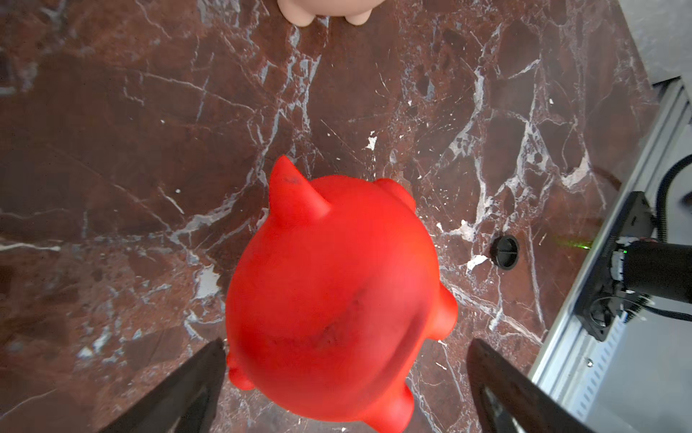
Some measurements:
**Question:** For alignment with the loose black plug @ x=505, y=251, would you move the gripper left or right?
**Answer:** Right

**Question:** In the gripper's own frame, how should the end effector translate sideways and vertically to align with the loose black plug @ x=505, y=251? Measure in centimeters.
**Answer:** Right 17 cm and down 6 cm

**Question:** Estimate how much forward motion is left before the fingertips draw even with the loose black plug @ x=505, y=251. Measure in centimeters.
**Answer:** 15 cm

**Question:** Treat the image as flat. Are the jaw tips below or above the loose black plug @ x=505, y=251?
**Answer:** Below

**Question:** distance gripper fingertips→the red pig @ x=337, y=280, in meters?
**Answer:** 0.03 m

